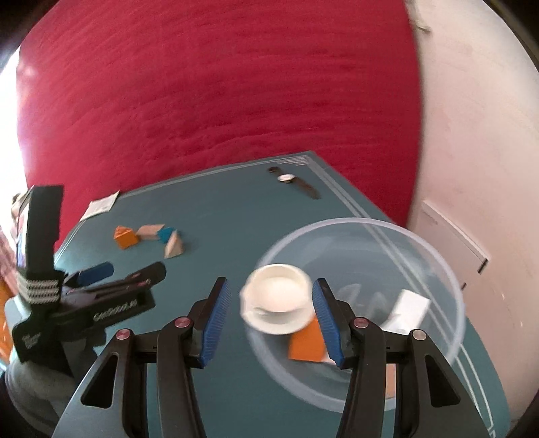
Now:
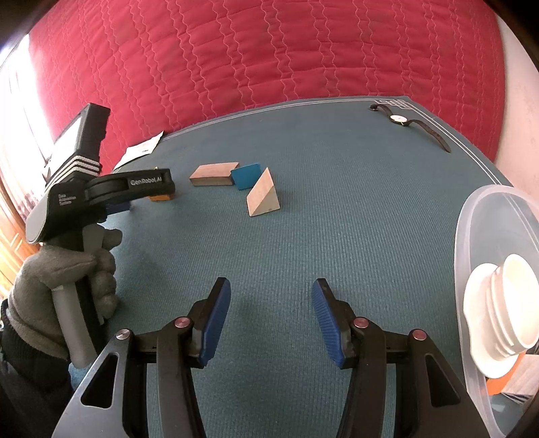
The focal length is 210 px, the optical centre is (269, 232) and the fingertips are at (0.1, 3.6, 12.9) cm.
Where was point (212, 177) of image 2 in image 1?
[147, 235]
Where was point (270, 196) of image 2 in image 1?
[177, 246]
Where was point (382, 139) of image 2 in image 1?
[267, 196]
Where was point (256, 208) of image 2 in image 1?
[169, 254]
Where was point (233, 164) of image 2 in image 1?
[160, 226]
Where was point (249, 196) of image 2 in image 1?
[166, 247]
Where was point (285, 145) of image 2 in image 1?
[194, 210]
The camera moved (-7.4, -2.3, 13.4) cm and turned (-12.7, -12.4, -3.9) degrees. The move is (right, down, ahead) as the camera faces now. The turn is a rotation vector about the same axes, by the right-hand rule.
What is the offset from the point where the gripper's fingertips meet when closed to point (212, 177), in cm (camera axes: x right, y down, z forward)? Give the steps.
In image 1: (147, 235)
Lens distortion: too large to triangulate
Estimated depth ≈ 22.5 cm
Right of the camera ≈ -6.5 cm
Down from the camera ≈ -6.2 cm
From the fingertips = (right, down, depth) - fingertips = (-6.5, -6.2, 22.5) - (0.1, 3.6, 12.9) = (-6.6, -9.8, 9.6) cm
Between the fingers? no
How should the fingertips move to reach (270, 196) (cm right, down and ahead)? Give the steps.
In image 1: (177, 246)
Lens distortion: too large to triangulate
Estimated depth ≈ 17.7 cm
Right of the camera = (x - centre x) · depth / focal length = (270 - 269) · 17.7 / 210 = 0.1 cm
Down from the camera = (y - centre y) · depth / focal length = (196 - 232) · 17.7 / 210 = -3.0 cm
From the fingertips = (right, down, depth) - fingertips = (0.1, -3.0, 17.7) - (0.1, 3.6, 12.9) = (0.0, -6.6, 4.8) cm
Between the fingers? no
